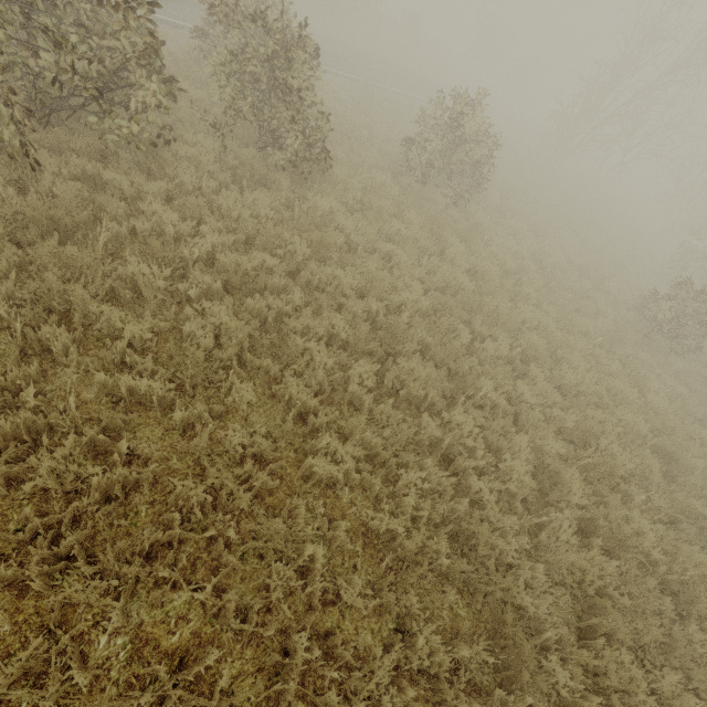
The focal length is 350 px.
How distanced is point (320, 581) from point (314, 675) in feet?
2.32

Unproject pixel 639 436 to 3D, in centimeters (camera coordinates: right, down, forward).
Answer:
(612, 179, 757)

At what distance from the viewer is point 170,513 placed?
3438 mm

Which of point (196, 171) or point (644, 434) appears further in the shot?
point (644, 434)

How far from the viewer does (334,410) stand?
4.95 metres

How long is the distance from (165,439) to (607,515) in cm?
607

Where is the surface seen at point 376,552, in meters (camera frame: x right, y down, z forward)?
(0.26, 2.25, 3.99)

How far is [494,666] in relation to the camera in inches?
148

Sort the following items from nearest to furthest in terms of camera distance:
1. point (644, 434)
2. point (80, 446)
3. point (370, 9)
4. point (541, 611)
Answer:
point (80, 446)
point (541, 611)
point (644, 434)
point (370, 9)

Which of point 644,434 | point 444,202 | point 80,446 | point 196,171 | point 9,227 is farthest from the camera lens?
point 444,202

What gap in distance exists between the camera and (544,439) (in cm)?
579

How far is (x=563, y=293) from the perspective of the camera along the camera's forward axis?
34.1 ft

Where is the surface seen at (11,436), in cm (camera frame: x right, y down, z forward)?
(-307, 75, 318)

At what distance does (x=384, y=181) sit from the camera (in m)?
10.8

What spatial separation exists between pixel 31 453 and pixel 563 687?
19.3 ft

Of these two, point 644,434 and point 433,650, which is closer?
point 433,650

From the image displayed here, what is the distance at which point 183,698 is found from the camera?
8.18ft

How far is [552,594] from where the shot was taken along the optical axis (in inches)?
179

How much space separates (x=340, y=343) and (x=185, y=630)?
3.74m

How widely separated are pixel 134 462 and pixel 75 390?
3.44ft

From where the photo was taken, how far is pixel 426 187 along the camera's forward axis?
1041cm

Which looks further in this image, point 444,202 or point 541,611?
point 444,202
